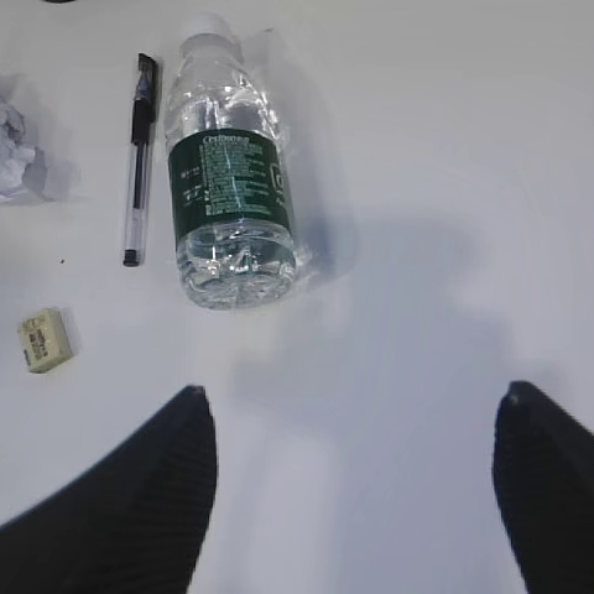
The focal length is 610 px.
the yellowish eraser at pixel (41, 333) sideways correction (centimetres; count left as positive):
+17.5
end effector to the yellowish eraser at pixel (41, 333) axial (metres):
0.213
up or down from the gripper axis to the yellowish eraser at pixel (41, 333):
down
